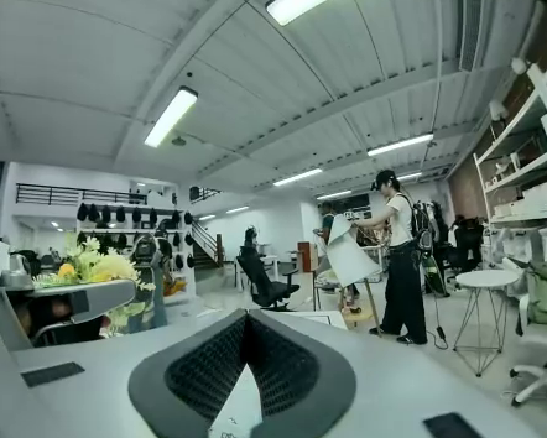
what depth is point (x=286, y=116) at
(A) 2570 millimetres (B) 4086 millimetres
(A)
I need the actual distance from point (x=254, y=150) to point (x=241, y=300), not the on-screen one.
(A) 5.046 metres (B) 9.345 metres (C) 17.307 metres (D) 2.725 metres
(D)
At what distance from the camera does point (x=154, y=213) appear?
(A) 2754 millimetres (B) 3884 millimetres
(A)
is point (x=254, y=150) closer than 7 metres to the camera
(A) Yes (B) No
(A)
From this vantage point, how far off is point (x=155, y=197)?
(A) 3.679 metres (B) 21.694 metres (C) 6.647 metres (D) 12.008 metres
(C)
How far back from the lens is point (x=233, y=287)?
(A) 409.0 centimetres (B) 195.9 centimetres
(A)
